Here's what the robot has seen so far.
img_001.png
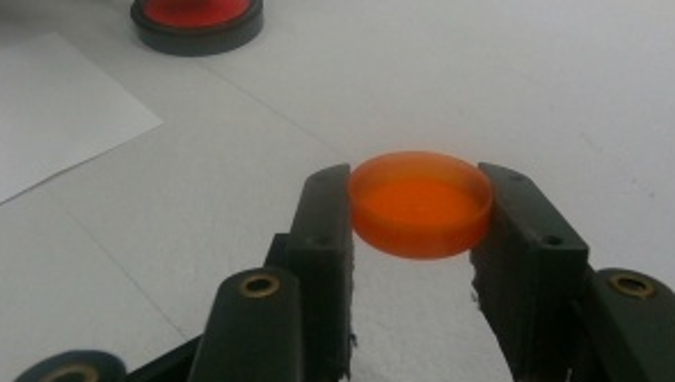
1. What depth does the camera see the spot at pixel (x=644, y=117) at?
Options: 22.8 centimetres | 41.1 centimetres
22.8 centimetres
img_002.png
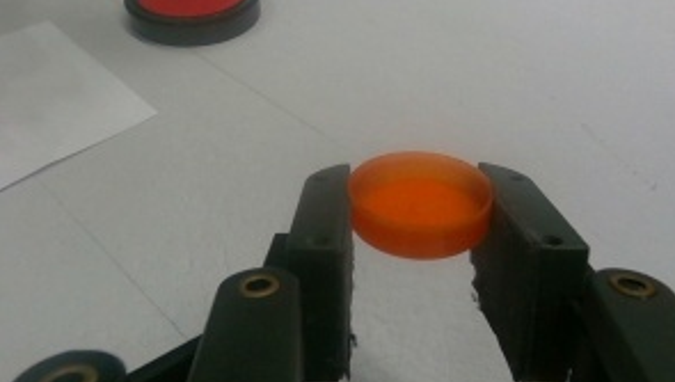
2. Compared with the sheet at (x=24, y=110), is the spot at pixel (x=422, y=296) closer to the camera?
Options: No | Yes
Yes
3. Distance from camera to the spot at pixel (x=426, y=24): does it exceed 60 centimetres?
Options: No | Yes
No
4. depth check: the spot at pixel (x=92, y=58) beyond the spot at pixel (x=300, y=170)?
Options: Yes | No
Yes
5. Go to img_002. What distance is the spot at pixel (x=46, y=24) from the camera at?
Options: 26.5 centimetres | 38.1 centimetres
26.5 centimetres
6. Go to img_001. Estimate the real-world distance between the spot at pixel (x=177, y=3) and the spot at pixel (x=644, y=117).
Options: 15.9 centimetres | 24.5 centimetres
24.5 centimetres
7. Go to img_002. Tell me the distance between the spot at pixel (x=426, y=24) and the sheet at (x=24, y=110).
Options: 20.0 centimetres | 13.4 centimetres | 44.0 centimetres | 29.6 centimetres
20.0 centimetres
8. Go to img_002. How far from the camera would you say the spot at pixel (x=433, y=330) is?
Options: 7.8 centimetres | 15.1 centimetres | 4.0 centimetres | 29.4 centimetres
15.1 centimetres
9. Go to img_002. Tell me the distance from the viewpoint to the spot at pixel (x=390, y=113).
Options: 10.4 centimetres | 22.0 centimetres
22.0 centimetres
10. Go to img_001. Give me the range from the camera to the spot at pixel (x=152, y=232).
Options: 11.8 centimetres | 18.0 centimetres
18.0 centimetres
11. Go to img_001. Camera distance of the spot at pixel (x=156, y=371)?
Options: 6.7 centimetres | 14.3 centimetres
6.7 centimetres
